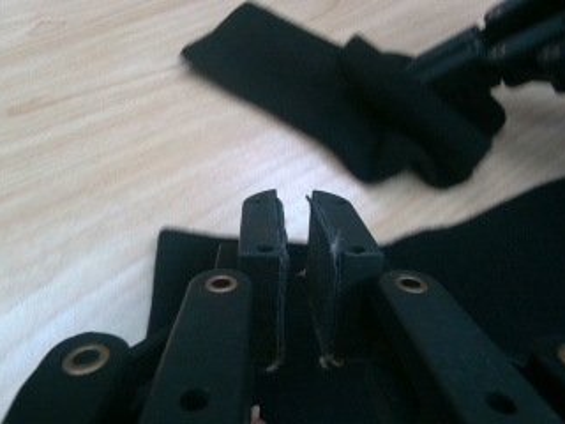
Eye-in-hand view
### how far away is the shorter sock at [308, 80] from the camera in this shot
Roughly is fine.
0.21 m

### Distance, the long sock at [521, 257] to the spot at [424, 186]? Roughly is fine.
0.05 m

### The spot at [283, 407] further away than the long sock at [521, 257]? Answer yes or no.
no

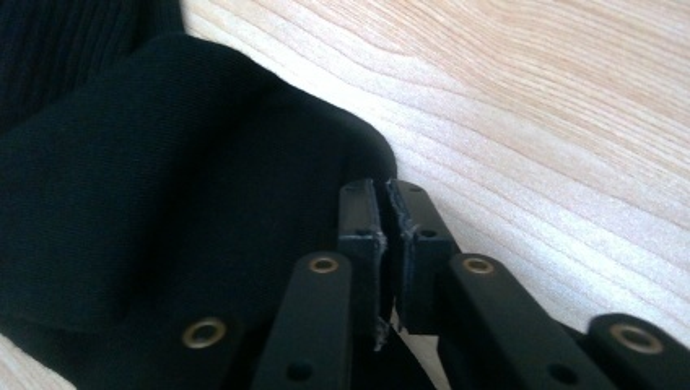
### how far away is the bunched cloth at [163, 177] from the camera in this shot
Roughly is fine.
0.10 m

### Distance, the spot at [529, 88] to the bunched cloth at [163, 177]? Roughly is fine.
0.12 m

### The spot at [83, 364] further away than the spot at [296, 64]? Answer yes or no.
no

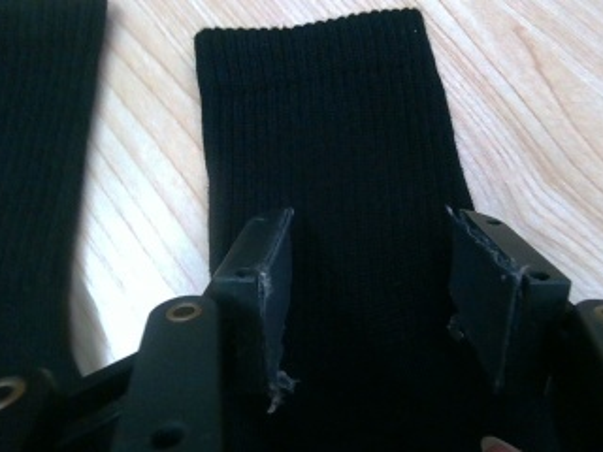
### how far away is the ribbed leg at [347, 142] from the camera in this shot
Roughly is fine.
0.10 m

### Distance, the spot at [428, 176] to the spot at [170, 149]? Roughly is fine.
0.07 m

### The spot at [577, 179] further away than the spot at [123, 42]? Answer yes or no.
no

